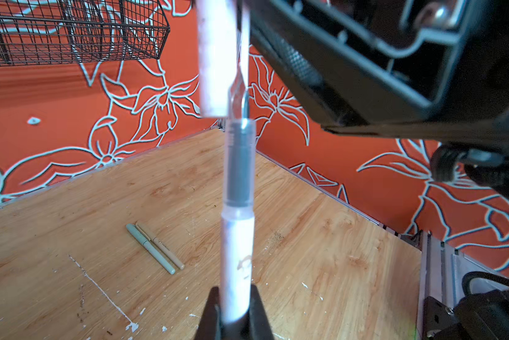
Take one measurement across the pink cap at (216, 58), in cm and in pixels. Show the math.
Physical size: about 1.3 cm
Opposite edges: (198, 59), (237, 58)
Size in the image = sqrt((237 - 198)^2 + (59 - 58)^2) = 39 px
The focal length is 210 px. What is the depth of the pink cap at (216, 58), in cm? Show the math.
Depth = focal length * physical size / size in the image = 210 * 1.3 / 39 = 7.0 cm
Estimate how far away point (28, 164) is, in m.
0.450
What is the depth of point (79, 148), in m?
0.514
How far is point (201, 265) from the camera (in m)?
0.392
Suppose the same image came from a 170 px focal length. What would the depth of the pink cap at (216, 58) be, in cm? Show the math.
Depth = focal length * physical size / size in the image = 170 * 1.3 / 39 = 5.7 cm
